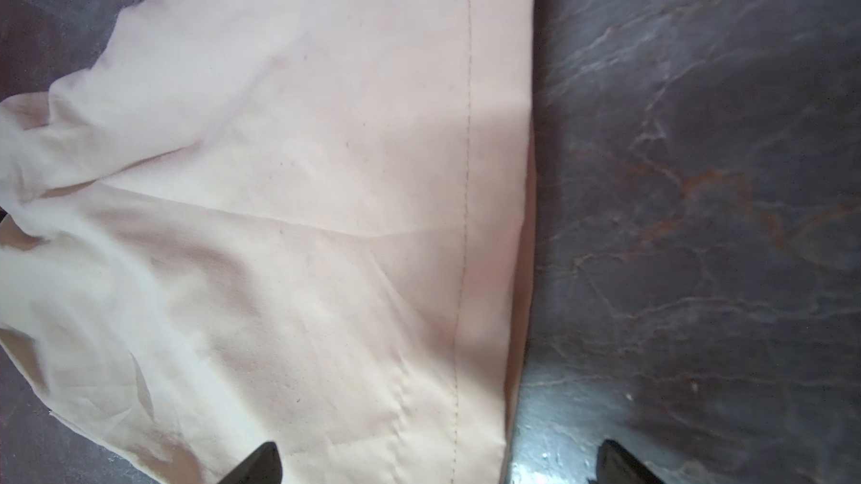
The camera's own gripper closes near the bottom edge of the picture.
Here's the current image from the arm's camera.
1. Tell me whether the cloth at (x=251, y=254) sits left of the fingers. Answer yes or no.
Yes.
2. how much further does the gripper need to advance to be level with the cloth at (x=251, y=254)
3.5 in.
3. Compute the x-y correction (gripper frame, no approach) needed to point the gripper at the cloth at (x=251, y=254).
3.5 in left, 1.0 in up.
